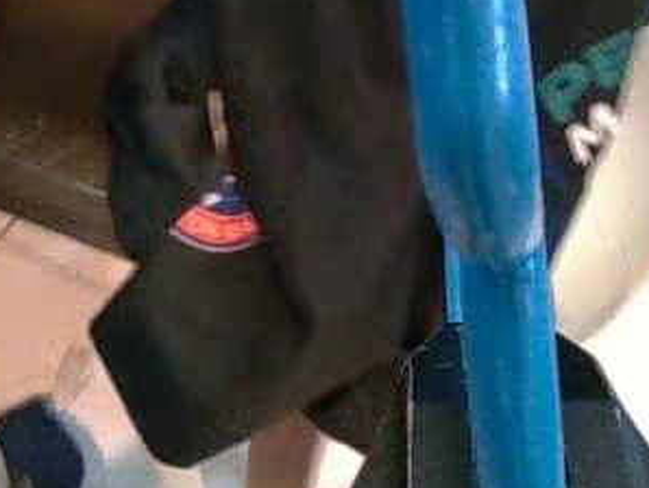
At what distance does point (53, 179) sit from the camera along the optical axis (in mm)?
352

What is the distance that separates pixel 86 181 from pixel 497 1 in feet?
1.021

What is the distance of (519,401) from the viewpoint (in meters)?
0.063

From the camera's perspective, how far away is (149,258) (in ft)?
1.076

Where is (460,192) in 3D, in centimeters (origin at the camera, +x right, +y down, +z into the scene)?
(0.9, -0.4, 6.0)

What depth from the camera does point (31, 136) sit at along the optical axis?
360mm

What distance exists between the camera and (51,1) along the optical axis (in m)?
0.403

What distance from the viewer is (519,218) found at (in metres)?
0.060

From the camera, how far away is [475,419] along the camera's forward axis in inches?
2.57

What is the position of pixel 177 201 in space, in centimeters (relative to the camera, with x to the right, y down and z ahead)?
(-5.3, -1.6, 32.8)

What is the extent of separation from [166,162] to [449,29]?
27.6cm

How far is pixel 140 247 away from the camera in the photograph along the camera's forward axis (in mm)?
335

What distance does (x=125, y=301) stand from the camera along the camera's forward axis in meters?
0.343

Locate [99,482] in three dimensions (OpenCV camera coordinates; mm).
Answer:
(-249, 266, 1021)

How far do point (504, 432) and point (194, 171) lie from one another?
0.888 ft
